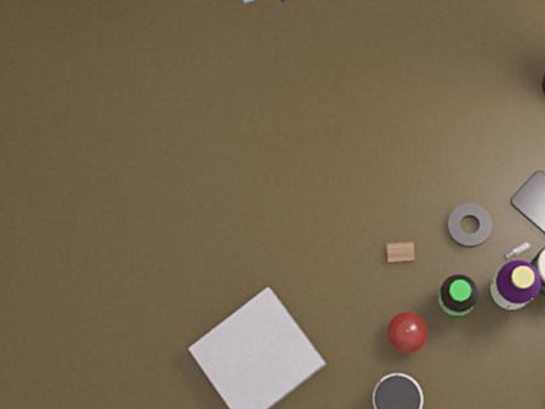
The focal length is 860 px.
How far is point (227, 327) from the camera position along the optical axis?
1415mm

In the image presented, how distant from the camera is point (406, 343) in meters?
1.348

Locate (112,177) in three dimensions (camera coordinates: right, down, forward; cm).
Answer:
(-28.6, -4.8, 154.3)

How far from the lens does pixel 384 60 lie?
1.509m

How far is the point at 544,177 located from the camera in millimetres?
1415

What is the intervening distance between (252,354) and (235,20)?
60.6 cm

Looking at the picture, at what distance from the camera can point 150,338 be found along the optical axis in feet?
4.828

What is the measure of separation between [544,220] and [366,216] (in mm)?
293

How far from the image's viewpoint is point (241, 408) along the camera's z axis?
138.4 centimetres

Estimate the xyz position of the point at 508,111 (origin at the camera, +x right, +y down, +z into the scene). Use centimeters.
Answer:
(40.4, -16.0, 145.6)

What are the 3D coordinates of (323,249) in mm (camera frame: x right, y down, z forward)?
(86, 77, 1456)

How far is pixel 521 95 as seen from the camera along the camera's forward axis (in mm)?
1458

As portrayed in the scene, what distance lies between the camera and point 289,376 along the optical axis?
1.383 meters

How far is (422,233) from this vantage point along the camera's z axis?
1.435 meters
